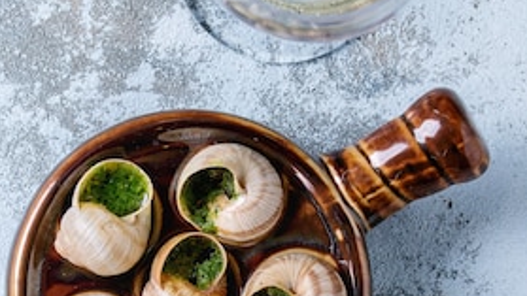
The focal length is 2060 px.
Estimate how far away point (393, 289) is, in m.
0.80
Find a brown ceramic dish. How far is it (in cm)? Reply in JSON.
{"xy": [303, 223], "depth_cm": 74.7}
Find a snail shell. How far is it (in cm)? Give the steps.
Pixel: (108, 219)
Edge pixels: (87, 270), (129, 161)
Apparent size = sqrt((129 - 87)^2 + (270 - 161)^2) = 117 px
Physical size: about 4.2 cm
Depth = focal length * physical size / apparent size = 2060 * 4.2 / 117 = 73.9 cm
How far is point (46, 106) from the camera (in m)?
0.80
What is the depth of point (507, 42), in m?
0.80
